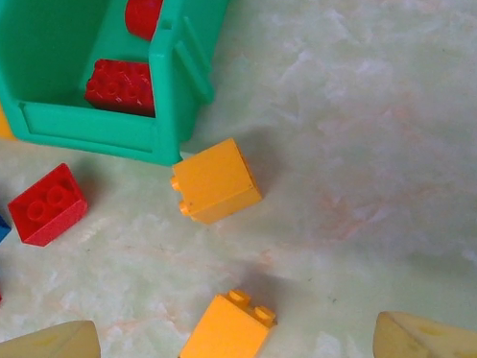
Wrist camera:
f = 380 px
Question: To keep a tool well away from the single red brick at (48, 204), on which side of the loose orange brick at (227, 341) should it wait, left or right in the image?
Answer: Right

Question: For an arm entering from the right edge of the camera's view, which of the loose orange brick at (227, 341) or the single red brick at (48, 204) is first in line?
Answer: The loose orange brick

